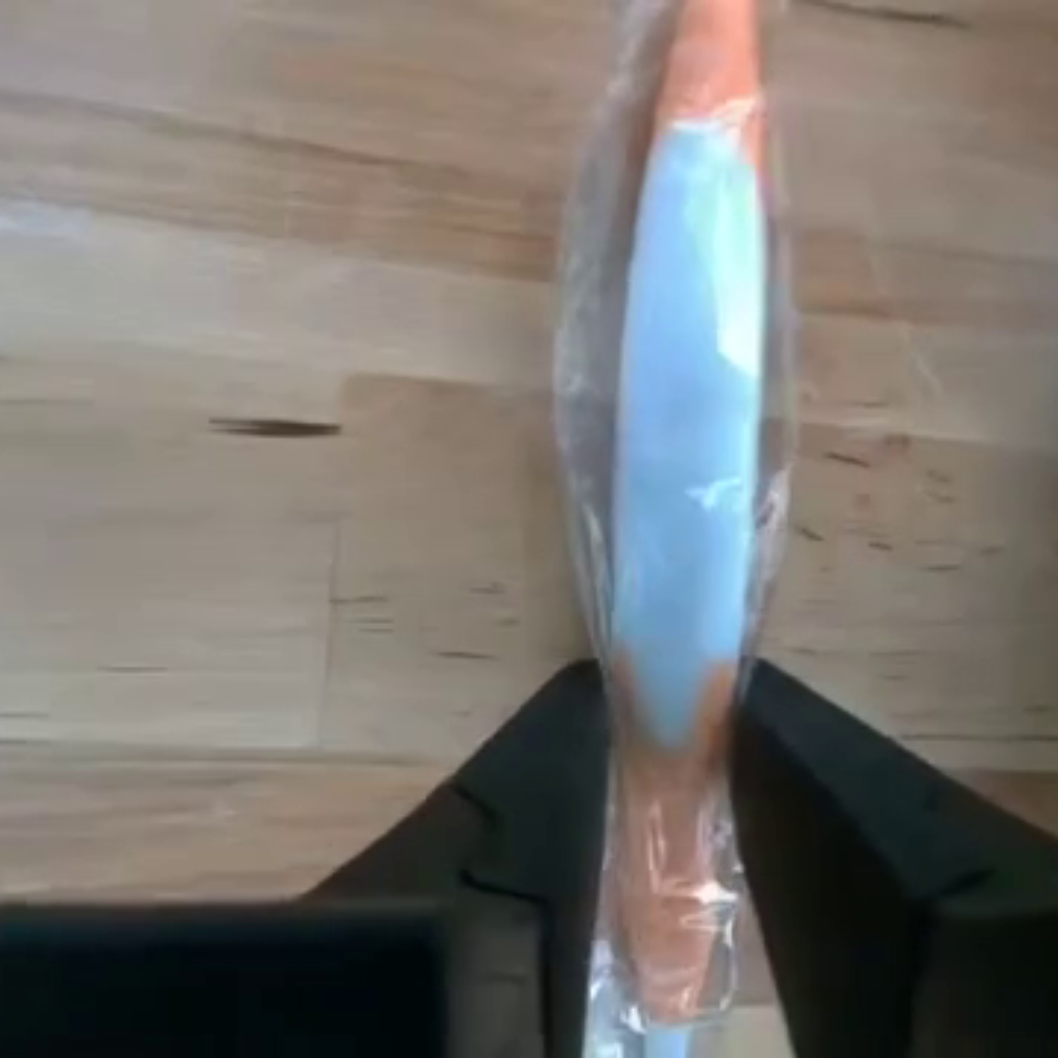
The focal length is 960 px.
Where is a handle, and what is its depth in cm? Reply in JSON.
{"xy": [662, 733], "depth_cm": 9.4}
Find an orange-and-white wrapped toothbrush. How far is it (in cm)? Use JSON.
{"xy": [677, 383], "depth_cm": 8.5}
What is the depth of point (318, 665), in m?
0.103
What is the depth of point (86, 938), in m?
0.034
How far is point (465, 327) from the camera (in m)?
0.089
